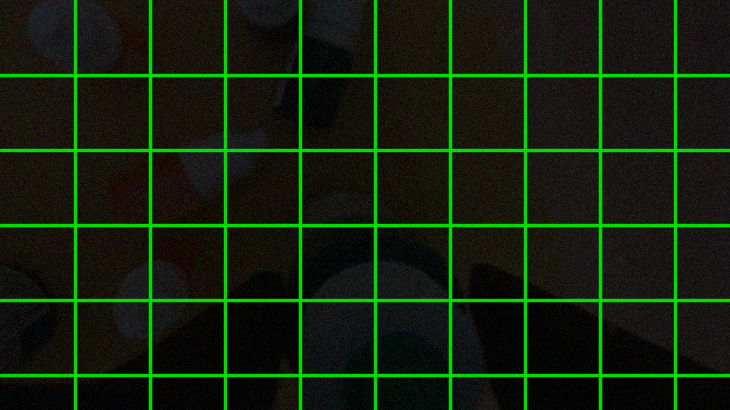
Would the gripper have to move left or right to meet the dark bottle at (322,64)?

left

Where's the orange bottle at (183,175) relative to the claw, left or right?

left

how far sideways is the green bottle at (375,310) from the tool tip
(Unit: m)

0.004 to the left

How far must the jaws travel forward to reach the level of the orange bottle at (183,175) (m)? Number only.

0.043

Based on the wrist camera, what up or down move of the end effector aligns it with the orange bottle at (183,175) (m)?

0.010 up

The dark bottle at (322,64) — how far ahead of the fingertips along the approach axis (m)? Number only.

0.055

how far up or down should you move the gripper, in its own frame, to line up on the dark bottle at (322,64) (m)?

0.040 up

